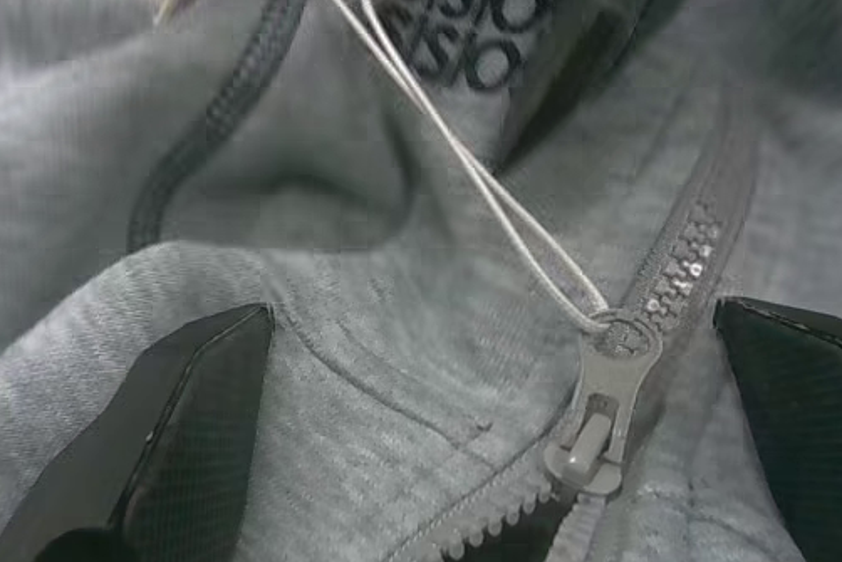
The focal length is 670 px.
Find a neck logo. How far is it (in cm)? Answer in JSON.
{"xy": [463, 31], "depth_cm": 11.7}
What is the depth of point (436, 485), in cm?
8.5
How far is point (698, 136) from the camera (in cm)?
11.7
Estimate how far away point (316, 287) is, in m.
0.103
